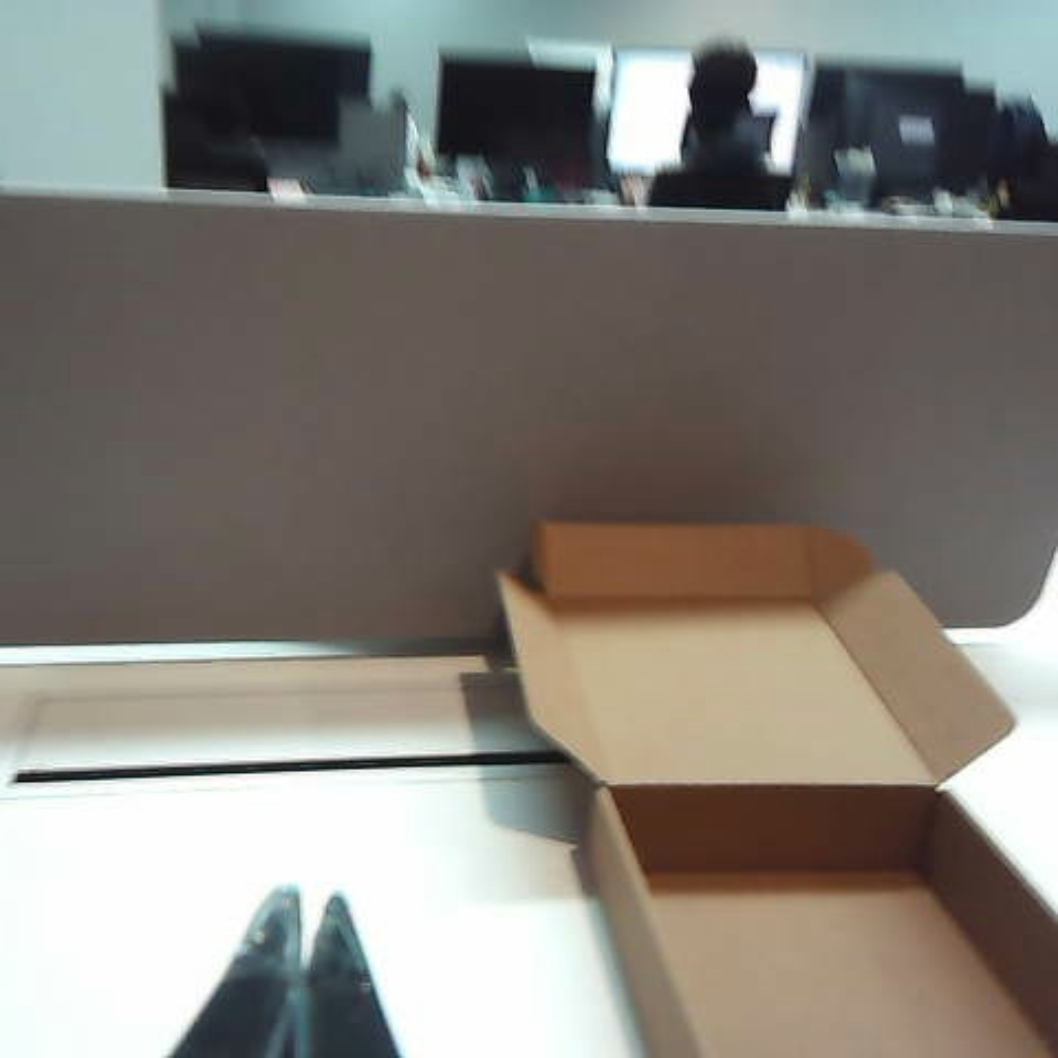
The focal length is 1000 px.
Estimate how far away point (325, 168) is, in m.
3.88
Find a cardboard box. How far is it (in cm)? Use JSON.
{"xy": [768, 706], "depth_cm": 62.9}
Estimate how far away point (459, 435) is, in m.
0.70
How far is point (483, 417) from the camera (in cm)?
69.8
